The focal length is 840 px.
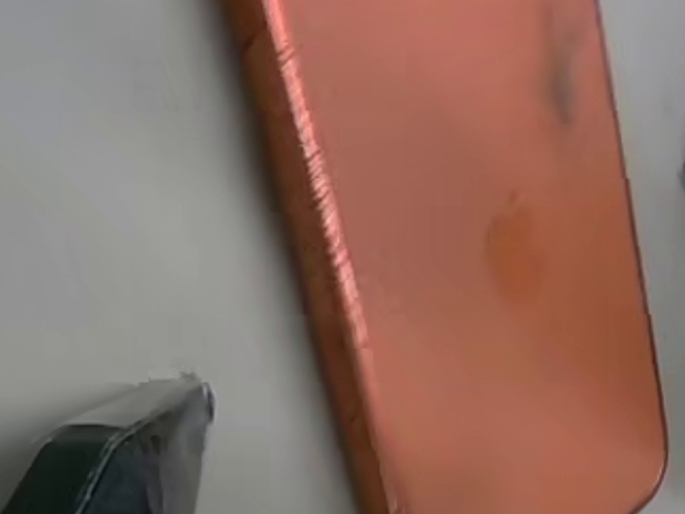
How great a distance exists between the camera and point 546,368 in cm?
14.0

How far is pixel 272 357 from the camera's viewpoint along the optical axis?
11.6 cm

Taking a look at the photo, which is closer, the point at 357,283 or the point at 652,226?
the point at 357,283

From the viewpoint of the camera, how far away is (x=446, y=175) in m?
0.124

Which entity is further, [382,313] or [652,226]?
[652,226]

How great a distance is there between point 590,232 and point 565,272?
10 millimetres

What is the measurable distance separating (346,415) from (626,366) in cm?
6.6

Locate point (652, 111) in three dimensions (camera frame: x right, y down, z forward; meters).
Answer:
(0.063, -0.030, 0.170)

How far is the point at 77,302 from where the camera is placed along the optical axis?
0.100 meters

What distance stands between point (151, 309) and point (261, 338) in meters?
0.016

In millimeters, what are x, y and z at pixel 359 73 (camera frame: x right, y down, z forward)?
(2, -24, 114)

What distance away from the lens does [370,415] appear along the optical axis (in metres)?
0.117

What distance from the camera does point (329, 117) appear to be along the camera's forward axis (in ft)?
0.366

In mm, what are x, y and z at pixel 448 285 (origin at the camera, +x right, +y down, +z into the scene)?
(16, 4, 125)

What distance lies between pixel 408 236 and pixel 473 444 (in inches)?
1.39

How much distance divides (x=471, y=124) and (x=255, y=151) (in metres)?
0.034

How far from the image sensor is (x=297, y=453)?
11.8cm

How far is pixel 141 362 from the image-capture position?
0.344ft

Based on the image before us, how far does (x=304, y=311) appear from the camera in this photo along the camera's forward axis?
0.118 meters

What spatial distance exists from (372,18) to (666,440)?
0.106 m
